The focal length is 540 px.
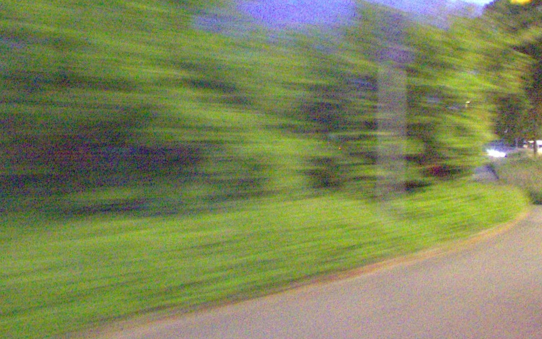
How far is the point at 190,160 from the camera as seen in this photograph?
612cm

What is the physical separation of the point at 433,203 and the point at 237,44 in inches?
159

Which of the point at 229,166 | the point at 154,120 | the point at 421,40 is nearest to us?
the point at 154,120

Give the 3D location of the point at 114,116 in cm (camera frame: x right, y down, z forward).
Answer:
(-145, -48, 489)

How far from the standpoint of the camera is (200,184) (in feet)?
17.8

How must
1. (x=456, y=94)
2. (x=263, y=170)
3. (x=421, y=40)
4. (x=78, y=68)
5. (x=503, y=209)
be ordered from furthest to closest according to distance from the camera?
(x=503, y=209), (x=456, y=94), (x=421, y=40), (x=263, y=170), (x=78, y=68)

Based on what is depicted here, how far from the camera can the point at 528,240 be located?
7.94 metres

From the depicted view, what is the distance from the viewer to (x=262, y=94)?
18.6 feet

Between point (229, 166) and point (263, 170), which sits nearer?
point (229, 166)

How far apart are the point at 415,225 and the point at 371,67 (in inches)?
82.8

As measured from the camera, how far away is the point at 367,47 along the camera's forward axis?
333 inches

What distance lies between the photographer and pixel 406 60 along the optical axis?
774 centimetres

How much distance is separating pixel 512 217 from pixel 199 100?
22.4 feet

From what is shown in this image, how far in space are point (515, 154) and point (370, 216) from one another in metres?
70.0

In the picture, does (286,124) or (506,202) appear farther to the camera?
(506,202)

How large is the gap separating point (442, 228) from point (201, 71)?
4018mm

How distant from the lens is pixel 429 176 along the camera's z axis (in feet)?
30.3

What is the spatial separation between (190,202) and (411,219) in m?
3.32

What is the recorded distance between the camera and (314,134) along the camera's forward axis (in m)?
7.73

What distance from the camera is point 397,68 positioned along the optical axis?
308 inches

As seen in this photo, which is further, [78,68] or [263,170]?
[263,170]

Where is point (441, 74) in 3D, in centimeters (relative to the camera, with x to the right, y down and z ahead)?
(247, -132, 775)

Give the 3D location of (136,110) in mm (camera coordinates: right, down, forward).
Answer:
(-1229, -515, 4849)
